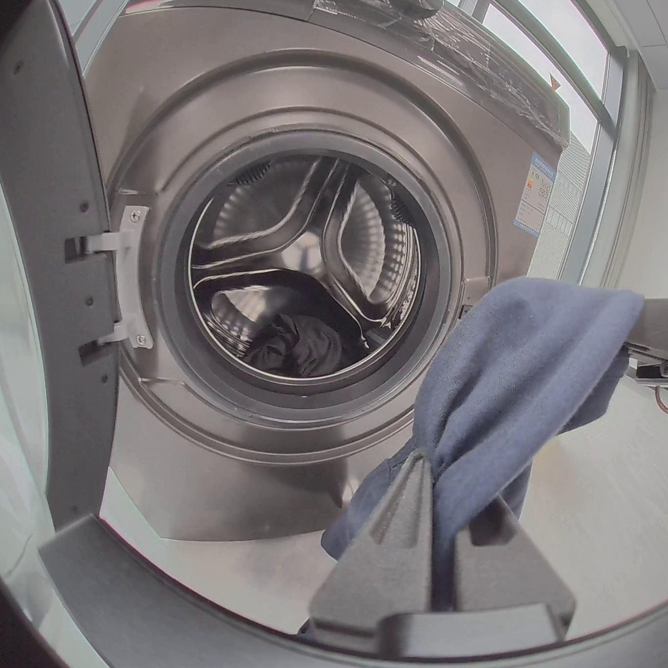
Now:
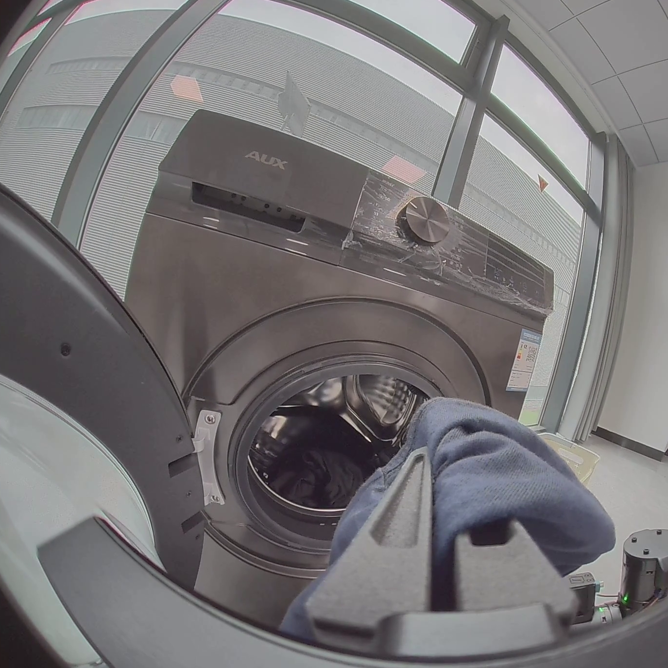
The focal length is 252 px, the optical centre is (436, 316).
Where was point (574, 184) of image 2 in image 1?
[589, 91]
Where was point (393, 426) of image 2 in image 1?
[384, 304]
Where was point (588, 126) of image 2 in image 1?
[607, 38]
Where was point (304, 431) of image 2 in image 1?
[280, 309]
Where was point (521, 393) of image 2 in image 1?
[532, 236]
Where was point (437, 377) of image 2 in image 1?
[428, 178]
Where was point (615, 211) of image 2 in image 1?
[631, 126]
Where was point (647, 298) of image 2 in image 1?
[658, 222]
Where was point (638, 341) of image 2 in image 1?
[644, 265]
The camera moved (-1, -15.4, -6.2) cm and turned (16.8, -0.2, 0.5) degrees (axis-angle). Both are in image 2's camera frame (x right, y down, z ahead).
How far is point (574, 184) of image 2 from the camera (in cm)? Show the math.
Same point in image 1: (589, 91)
Lens distortion: too large to triangulate
Depth ~ 177.2 cm
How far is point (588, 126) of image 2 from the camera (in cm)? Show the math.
Same point in image 1: (607, 38)
Lens distortion: too large to triangulate
Depth ~ 185.9 cm
